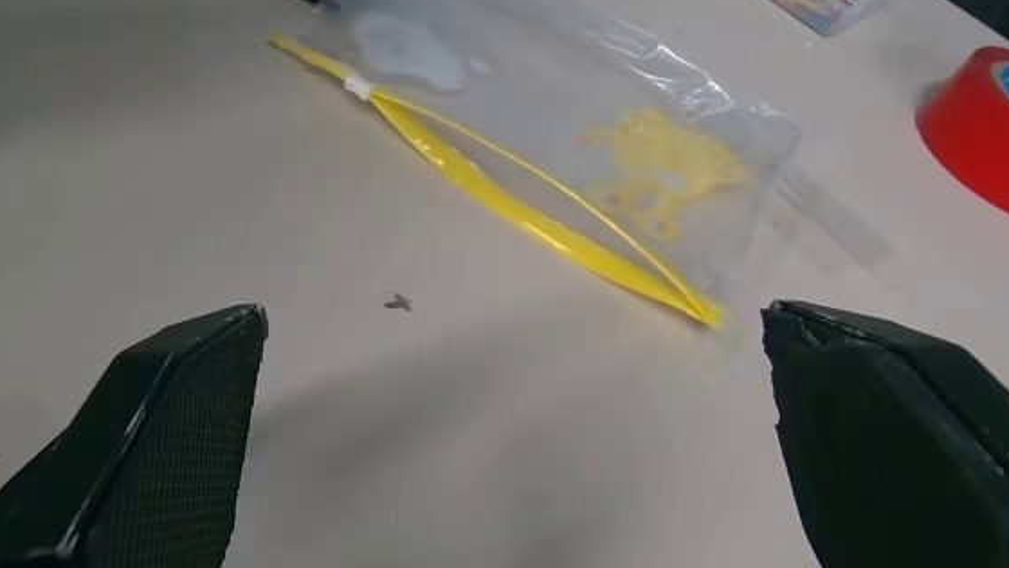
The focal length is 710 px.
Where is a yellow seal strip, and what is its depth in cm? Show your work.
Pixel: (665, 287)
Edges: (272, 39), (721, 316)
Size in the image = √((721 − 272)² + (316 − 39)²) = 528 px
Actual size ≈ 21.9 cm
Distance = focal length × actual size ÷ size in the image = 710 × 21.9 ÷ 528 = 29.4 cm
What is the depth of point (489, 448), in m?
0.210
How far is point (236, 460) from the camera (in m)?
0.090
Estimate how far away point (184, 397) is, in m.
0.074
